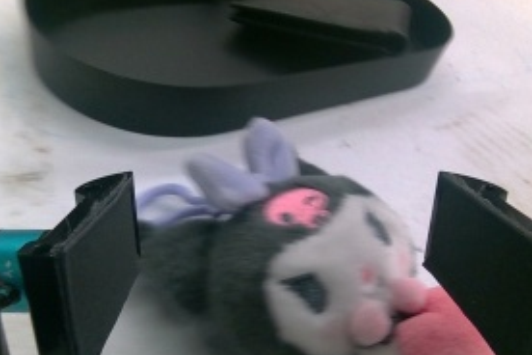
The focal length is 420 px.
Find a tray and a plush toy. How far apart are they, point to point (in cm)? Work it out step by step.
Tray: at (149, 60), depth ≈ 24.8 cm
Plush toy: at (282, 257), depth ≈ 11.5 cm
Difference across the image ≈ 11.8 cm
Depth difference = 24.8 - 11.5 = 13.3 cm
Straight-line distance = sqrt(difference across the image^2 + depth difference^2) = sqrt(11.8^2 + 13.3^2) = 17.8 cm
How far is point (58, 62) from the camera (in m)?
0.193
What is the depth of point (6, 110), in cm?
19.9
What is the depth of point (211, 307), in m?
0.124
